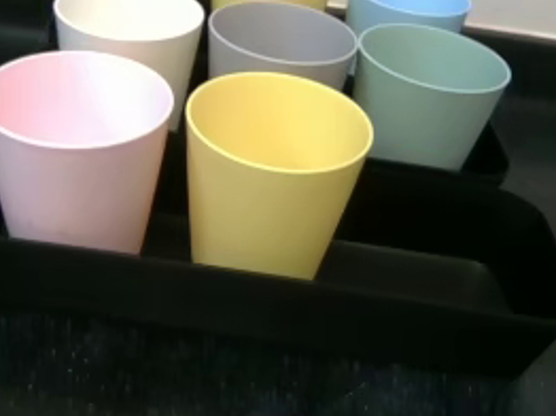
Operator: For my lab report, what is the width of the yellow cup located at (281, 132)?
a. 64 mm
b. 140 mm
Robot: a.
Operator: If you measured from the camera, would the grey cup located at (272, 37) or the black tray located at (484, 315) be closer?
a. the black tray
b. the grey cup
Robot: a.
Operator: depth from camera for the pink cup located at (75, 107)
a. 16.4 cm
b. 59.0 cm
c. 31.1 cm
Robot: c.
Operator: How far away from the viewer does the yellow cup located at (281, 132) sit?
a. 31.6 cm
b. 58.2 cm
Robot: a.
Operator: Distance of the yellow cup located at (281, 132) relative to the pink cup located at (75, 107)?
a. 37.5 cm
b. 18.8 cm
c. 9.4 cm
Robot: c.
